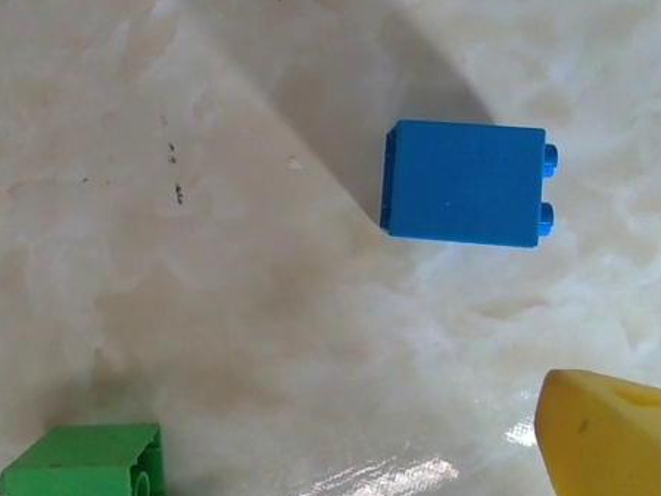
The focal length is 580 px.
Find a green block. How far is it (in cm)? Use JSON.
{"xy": [84, 476], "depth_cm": 16.5}
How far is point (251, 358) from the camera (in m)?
0.191
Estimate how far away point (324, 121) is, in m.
0.190
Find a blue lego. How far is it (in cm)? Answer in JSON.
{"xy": [461, 181], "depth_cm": 15.2}
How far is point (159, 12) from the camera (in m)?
0.198
